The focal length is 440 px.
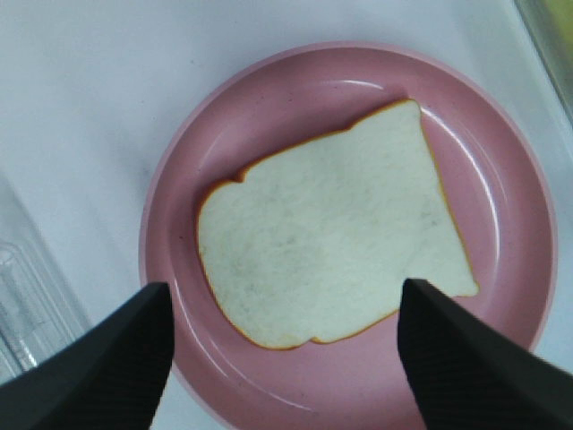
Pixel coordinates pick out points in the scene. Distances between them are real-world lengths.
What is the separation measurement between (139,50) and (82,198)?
84mm

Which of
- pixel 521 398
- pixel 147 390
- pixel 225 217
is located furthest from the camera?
pixel 225 217

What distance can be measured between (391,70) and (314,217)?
0.085 m

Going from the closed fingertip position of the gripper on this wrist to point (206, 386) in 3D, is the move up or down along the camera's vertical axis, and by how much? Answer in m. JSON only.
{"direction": "down", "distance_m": 0.063}

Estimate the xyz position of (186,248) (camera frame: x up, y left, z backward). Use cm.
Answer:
(-2.8, 5.1, -23.2)

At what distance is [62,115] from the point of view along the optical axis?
23.5cm

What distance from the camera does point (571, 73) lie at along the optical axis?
252 mm

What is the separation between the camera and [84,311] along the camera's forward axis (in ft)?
0.776

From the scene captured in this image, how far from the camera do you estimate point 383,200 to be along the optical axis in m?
0.220

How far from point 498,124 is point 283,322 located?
147 millimetres

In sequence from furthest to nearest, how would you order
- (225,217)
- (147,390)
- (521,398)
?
(225,217) → (147,390) → (521,398)

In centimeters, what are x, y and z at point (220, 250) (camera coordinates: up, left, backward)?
(-2.7, 3.2, -21.9)

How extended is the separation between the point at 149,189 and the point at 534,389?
0.178 m

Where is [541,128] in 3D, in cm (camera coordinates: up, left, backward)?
(3.9, -14.9, -26.0)

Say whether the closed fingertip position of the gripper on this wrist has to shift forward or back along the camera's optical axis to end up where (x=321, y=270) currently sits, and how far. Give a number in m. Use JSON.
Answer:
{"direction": "forward", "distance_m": 0.099}

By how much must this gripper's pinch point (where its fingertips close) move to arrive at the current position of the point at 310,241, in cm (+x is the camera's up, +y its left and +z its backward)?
(0.9, -1.3, -10.0)

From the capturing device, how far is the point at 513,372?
2.93 inches

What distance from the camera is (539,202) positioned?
0.228m

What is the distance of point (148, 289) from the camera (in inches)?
4.34

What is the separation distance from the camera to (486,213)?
24.5 centimetres

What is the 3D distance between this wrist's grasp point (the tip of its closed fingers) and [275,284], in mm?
100

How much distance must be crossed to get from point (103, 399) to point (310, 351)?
0.179 m

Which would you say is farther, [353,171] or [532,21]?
[532,21]

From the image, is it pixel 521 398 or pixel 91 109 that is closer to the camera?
pixel 521 398

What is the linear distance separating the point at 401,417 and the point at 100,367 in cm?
20.7

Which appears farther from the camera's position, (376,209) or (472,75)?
(472,75)

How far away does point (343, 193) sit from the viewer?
219 millimetres
